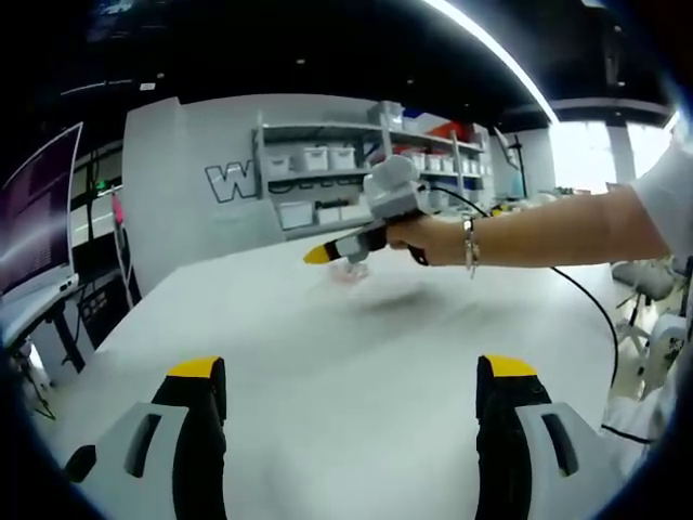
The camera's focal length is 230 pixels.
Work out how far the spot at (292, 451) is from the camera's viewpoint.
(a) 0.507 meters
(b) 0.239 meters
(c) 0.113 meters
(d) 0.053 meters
(c)
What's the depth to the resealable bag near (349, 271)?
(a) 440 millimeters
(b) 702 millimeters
(a)
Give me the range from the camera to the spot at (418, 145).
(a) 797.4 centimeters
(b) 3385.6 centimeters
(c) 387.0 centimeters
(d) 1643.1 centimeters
(c)
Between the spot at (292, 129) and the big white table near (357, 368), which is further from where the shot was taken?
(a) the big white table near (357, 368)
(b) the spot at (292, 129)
(b)
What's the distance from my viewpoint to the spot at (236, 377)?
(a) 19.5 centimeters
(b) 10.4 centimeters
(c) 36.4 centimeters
(a)
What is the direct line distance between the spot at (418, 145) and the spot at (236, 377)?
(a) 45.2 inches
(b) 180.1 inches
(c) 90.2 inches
(b)
